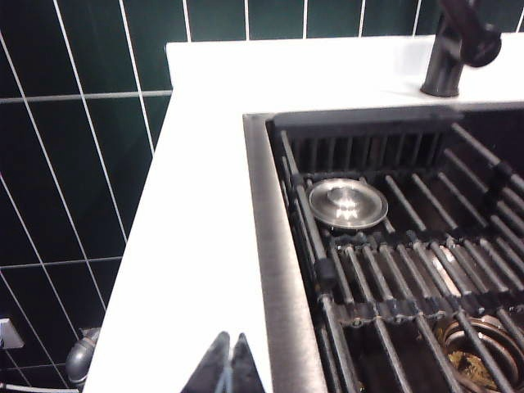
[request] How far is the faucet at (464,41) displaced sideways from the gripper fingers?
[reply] 20.9 centimeters to the right.
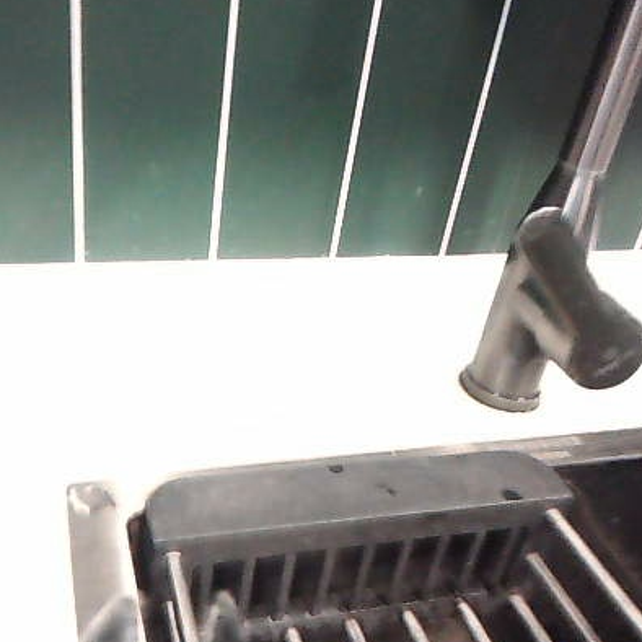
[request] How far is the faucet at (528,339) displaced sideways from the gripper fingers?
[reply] 16.1 centimeters to the right.
